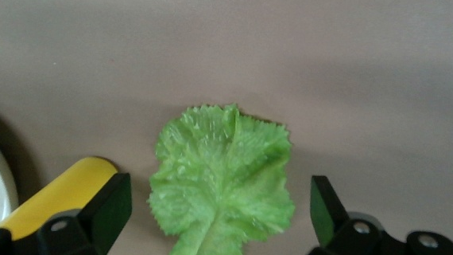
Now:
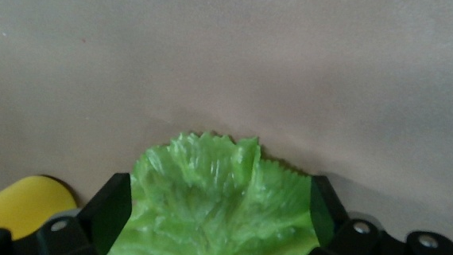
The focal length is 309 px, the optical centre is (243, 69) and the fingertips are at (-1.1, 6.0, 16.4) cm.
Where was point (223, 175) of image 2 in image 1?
[218, 130]
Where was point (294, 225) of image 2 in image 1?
[266, 153]
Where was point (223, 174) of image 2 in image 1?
[218, 129]
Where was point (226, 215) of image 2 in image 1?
[223, 155]
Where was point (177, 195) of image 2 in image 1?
[191, 148]
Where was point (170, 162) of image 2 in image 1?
[183, 128]
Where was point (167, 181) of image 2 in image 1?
[183, 140]
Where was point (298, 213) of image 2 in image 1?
[267, 146]
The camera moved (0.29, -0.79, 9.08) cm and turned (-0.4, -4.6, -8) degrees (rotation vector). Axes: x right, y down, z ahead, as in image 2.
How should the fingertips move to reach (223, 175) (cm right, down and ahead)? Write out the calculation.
In image 1: (218, 130)
Lens distortion: small
With the camera's turn undone = (218, 130) rotated by (0.4, 4.6, 8) degrees = (235, 125)
Disparity in y = 125 - 175 = -50 px
Pixels from centre = 125 - 69 = 56 px
Depth = (focal length · move down - pixels from centre · move ahead) / disparity = (309 · (-0.79) - 56 · 9.08) / (-50) = (-244.11 - 508.48) / (-50) = -752.59 / (-50) = 15.1 cm
Right of the camera = (x - centre x) · depth / focal length = (223 - 243) · 15.1 / 309 = -1.0 cm
Down from the camera = (y - centre y) · depth / focal length = (175 - 69) · 15.1 / 309 = 5.2 cm
Offset = (right, down, depth) - fingertips = (-1.0, 5.2, 15.1) - (-1.1, 6.0, 16.4) = (0.1, -0.8, -1.3) cm
Between the fingers? yes
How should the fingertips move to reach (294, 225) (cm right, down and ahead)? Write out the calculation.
In image 1: (266, 153)
Lens distortion: small
With the camera's turn undone = (266, 153) rotated by (0.4, 4.6, 8) degrees = (279, 155)
Disparity in y = 155 - 225 = -70 px
Pixels from centre = 155 - 69 = 86 px
Depth = (focal length · move down - pixels from centre · move ahead) / disparity = (309 · (-0.79) - 86 · 9.08) / (-70) = (-244.11 - 780.88) / (-70) = -1024.99 / (-70) = 14.6 cm
Right of the camera = (x - centre x) · depth / focal length = (294 - 243) · 14.6 / 309 = 2.4 cm
Down from the camera = (y - centre y) · depth / focal length = (225 - 69) · 14.6 / 309 = 7.4 cm
Offset = (right, down, depth) - fingertips = (2.4, 7.4, 14.6) - (-1.1, 6.0, 16.4) = (3.5, 1.4, -1.8) cm
Between the fingers? maybe
